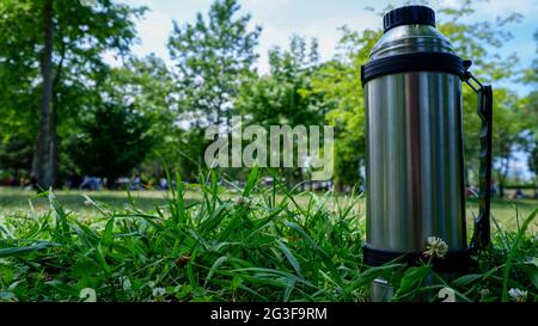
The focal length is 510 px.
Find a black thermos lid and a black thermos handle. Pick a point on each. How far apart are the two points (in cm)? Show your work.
Black thermos lid: pixel (409, 17), depth ≈ 54.3 cm
Black thermos handle: pixel (485, 164), depth ≈ 58.3 cm
Difference in the image plane ≈ 18.3 cm
Depth difference = 58.3 - 54.3 = 4.0 cm
Distance = √(difference in the image plane² + depth difference²) = √(18.3² + 4.0²) = 18.7 cm
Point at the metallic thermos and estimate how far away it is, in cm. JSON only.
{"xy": [420, 147], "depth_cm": 52.7}
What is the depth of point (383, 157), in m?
0.542
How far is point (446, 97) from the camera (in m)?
0.536
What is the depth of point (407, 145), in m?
0.529
